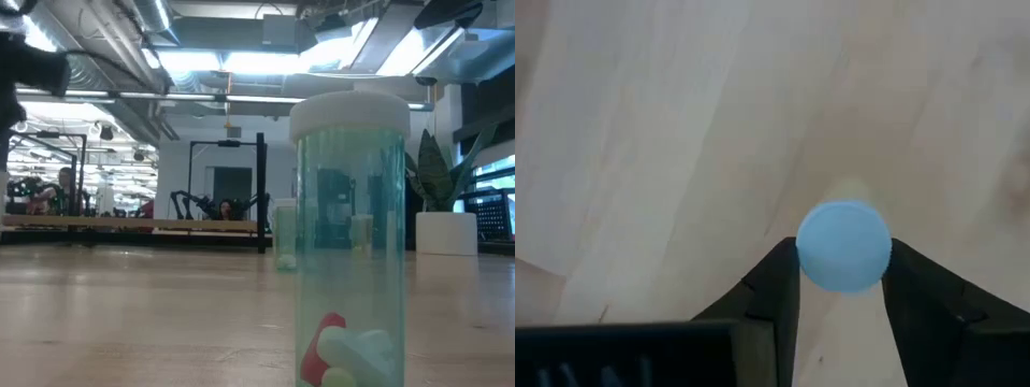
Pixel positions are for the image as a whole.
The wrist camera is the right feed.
<question>What's the camera's distance to the small white-capped bottle near (842, 244) in mm?</question>
<answer>Around 93 mm.</answer>
<question>Would you say the spot at pixel (856, 361) lies more than 80 mm from where the camera is? True or false?</question>
<answer>True</answer>
<question>is the camera less than 400 mm away from the spot at pixel (772, 204)
True or false?</question>
<answer>True</answer>
<question>Could you estimate how far the spot at pixel (533, 51) is from the camera in mm?</question>
<answer>Around 190 mm.</answer>
<question>Please tell me whether the spot at pixel (627, 236) or the spot at pixel (1009, 189) is farther from the camera.</question>
<answer>It would be the spot at pixel (627, 236).</answer>
<question>Depth to the spot at pixel (666, 306), please. I need it in mm.</question>
<answer>200 mm.</answer>
